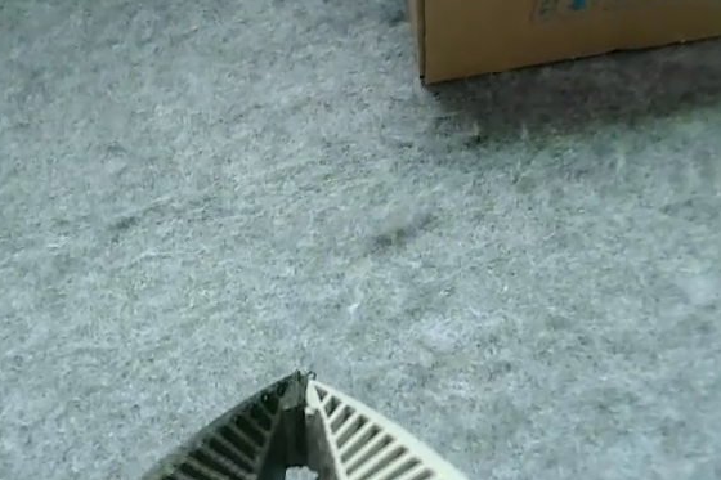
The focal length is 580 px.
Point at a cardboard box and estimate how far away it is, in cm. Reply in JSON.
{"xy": [505, 43], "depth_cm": 18.7}
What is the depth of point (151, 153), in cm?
21.5
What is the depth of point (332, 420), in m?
0.112
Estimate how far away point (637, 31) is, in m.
0.186
